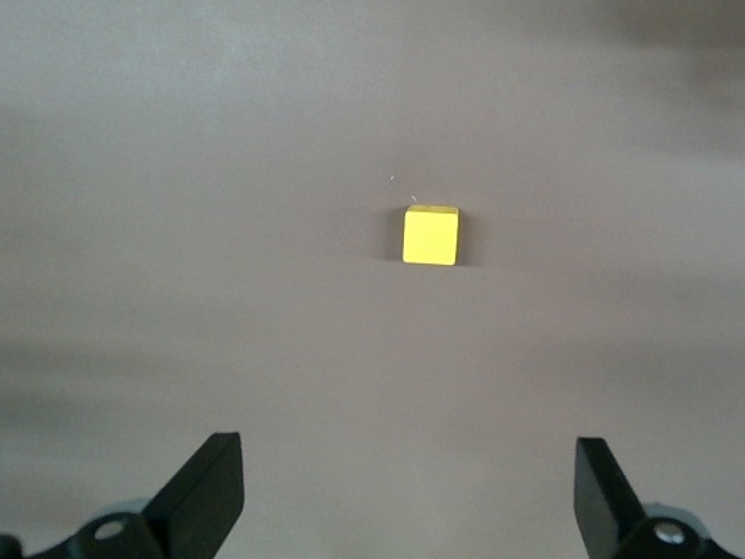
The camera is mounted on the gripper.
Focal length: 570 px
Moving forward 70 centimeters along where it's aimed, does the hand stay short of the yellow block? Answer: No.
